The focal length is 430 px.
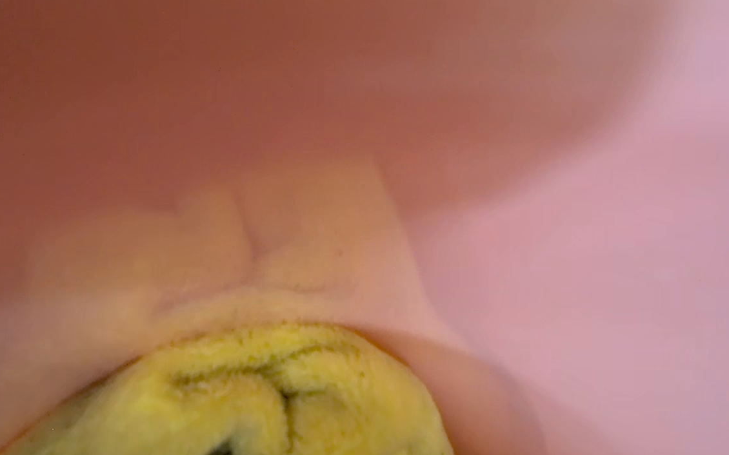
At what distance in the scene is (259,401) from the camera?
0.084m

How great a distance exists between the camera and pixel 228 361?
9.1 centimetres

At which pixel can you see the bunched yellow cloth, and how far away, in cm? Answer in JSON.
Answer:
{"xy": [266, 415], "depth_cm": 8.2}

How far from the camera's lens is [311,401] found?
0.294 ft

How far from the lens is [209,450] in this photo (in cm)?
8.1
